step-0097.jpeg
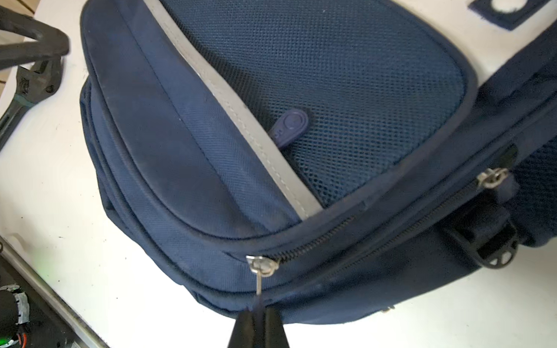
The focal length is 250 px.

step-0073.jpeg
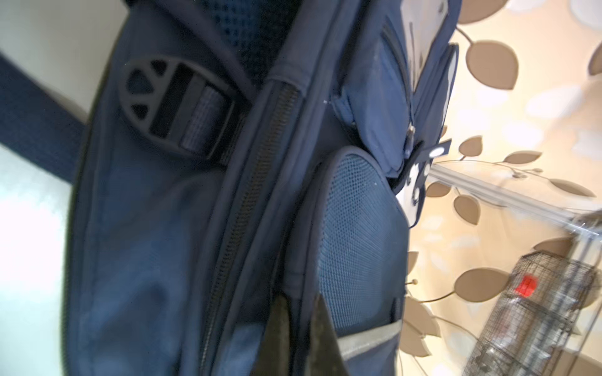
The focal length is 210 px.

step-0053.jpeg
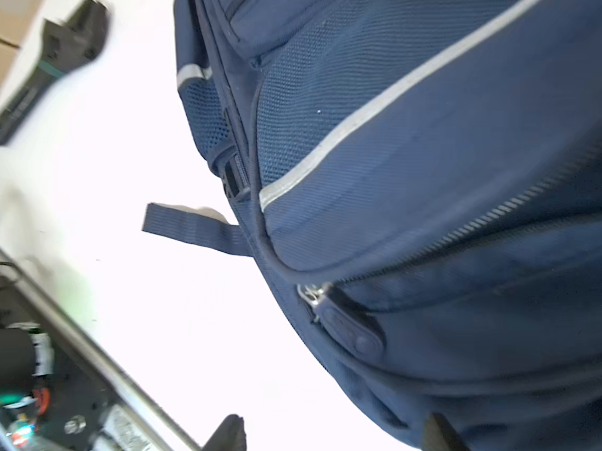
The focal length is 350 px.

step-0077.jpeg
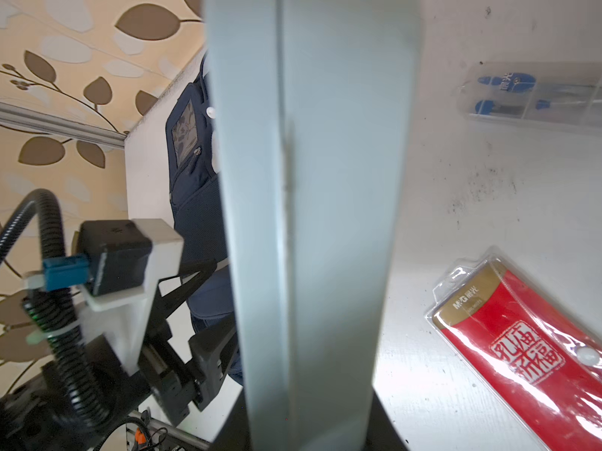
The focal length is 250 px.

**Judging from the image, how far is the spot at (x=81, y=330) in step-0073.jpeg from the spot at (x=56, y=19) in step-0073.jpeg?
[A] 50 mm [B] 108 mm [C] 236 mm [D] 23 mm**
B

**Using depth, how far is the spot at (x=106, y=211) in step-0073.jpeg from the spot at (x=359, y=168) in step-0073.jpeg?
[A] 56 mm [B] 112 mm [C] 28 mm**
B

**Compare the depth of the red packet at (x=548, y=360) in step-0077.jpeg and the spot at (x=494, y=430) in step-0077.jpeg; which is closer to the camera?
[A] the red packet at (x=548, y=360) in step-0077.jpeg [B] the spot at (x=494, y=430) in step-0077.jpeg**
B

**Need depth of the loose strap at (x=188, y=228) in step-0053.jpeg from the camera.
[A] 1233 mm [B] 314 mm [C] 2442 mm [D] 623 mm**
B

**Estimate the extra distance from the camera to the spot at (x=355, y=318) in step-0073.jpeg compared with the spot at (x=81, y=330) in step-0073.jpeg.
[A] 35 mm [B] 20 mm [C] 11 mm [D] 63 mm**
D

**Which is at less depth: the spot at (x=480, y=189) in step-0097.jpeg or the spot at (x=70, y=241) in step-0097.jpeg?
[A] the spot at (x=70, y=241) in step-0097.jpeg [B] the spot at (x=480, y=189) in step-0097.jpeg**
B

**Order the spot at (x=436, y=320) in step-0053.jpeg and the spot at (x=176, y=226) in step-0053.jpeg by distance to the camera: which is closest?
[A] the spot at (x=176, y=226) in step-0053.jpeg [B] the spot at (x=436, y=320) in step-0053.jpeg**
B

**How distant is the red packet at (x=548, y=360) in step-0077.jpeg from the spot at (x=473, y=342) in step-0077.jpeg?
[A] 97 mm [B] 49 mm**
B

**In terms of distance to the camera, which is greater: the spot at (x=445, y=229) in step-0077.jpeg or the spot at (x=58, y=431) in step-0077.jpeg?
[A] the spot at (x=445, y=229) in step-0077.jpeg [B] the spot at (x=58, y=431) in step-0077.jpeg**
A

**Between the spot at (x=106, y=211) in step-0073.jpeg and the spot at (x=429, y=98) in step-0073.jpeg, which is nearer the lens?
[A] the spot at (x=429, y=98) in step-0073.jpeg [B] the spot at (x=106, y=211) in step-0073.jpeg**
B

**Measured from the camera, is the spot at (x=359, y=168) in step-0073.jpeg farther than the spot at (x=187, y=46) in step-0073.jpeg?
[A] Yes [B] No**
A

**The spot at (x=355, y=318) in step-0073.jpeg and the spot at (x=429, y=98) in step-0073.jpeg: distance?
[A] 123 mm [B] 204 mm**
B

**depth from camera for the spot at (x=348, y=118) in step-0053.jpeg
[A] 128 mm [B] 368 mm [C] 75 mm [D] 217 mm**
A

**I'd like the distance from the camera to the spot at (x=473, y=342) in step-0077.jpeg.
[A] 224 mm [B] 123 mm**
A

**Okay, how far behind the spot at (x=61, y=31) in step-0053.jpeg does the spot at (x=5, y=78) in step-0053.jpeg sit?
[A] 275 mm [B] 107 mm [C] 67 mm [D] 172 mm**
B

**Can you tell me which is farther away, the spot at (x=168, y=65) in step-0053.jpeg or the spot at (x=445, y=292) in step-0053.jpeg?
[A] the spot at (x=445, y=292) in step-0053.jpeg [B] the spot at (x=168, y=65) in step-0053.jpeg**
B

